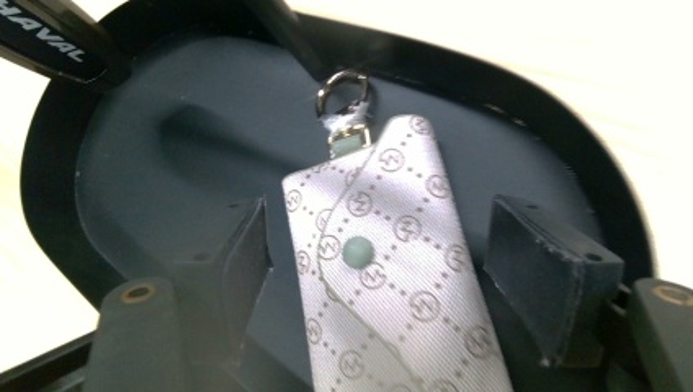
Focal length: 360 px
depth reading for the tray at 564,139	11.2 centimetres
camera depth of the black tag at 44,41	15.7 centimetres
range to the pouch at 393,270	11.7 centimetres
